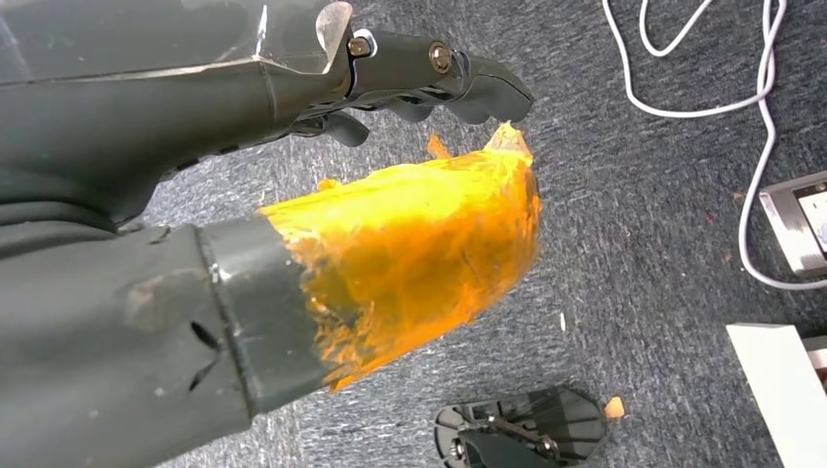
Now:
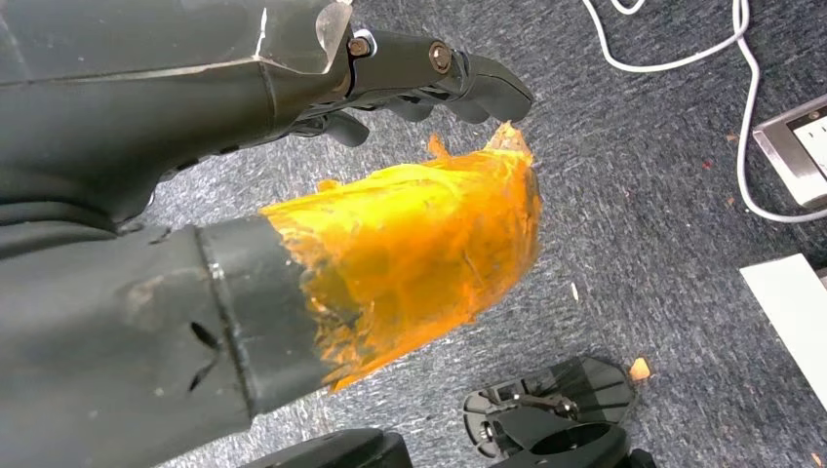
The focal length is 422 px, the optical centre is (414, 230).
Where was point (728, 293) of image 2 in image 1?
[712, 347]
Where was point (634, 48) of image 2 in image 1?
[657, 90]
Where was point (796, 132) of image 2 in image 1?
[801, 200]
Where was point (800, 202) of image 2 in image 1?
[793, 269]
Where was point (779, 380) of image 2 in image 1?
[747, 438]
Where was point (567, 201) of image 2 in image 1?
[568, 231]
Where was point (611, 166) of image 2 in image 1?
[617, 203]
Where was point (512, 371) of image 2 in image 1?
[489, 391]
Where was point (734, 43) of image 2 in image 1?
[755, 103]
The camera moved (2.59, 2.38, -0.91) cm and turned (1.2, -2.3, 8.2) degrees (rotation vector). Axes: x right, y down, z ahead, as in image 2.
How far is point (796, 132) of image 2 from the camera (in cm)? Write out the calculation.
Same point in image 1: (801, 200)
Lens distortion: small
Corrected for the turn = (801, 200) rotated by (-1.2, 2.3, -8.2) degrees = (824, 150)
Disparity in x = 824 − 796 = 28 px
Pixels from centre = 824 − 414 = 410 px
Depth = (focal length × move right − pixels from centre × move ahead) / disparity = (422 × 2.59 − 410 × (-0.91)) / 28 = (1092.98 − (-373.1)) / 28 = 1466.08 / 28 = 52.4 cm
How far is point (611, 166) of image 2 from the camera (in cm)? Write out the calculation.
Same point in image 1: (617, 203)
Lens distortion: small
Corrected for the turn = (617, 203) rotated by (-1.2, 2.3, -8.2) degrees = (632, 181)
Disparity in x = 632 − 611 = 21 px
Pixels from centre = 632 − 414 = 218 px
Depth = (focal length × move right − pixels from centre × move ahead) / disparity = (422 × 2.59 − 218 × (-0.91)) / 21 = (1092.98 − (-198.38)) / 21 = 1291.36 / 21 = 61.5 cm
